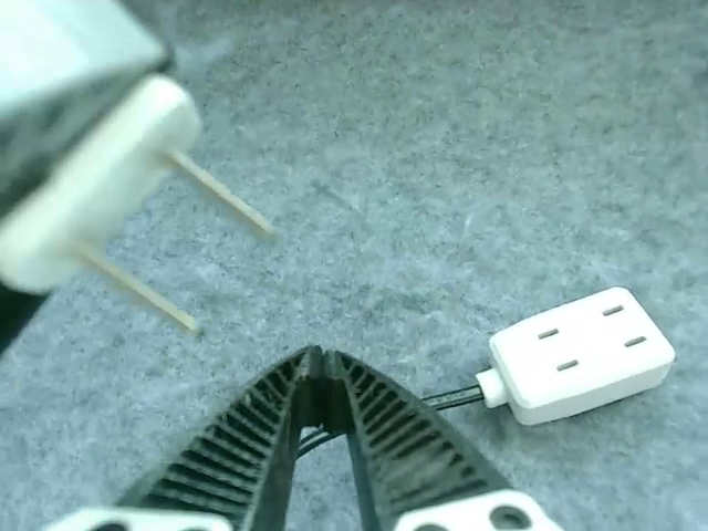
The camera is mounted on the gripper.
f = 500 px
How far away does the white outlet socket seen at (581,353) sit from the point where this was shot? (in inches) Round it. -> I'd estimate 6 in.
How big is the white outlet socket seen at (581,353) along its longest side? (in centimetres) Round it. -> Probably 6 cm.
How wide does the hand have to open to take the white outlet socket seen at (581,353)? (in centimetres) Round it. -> 3 cm wide.
